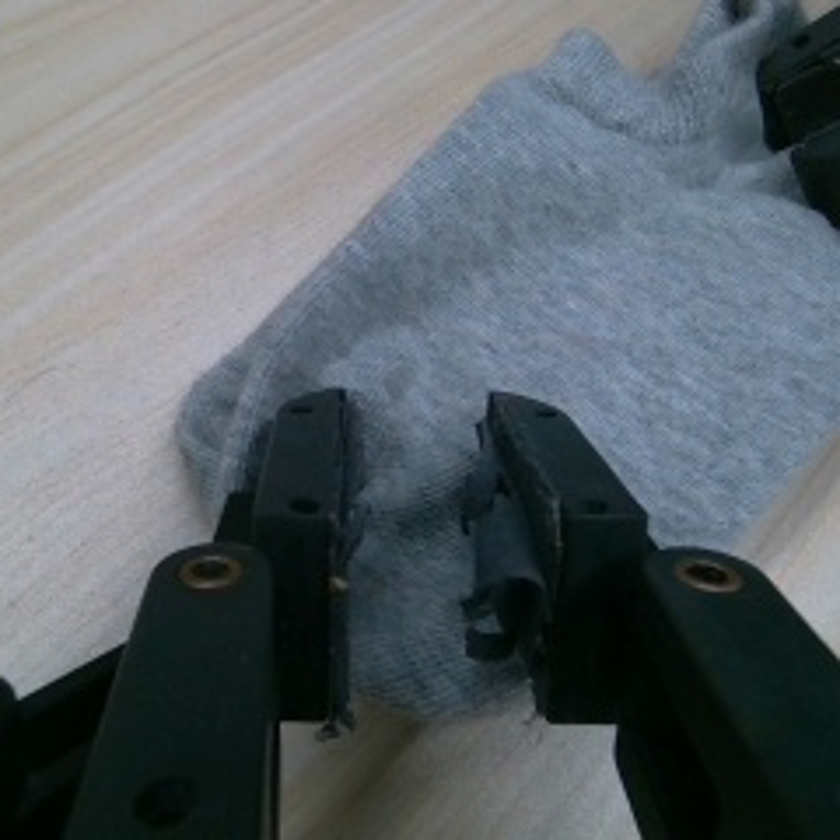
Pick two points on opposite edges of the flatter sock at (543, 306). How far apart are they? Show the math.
Real size ≈ 8.3 cm
Edge pixels: (425, 155), (729, 544)
Size in the image = √((729 − 425)² + (544 − 155)²) = 494 px
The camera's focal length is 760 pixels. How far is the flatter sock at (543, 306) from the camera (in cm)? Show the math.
Depth = focal length × real size ÷ size in the image = 760 × 8.3 ÷ 494 = 12.8 cm
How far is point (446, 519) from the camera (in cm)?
10.0
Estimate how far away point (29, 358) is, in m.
0.126
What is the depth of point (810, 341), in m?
0.137
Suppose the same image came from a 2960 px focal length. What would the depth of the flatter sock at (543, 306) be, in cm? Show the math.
Depth = focal length × real size ÷ size in the image = 2960 × 8.3 ÷ 494 = 49.7 cm
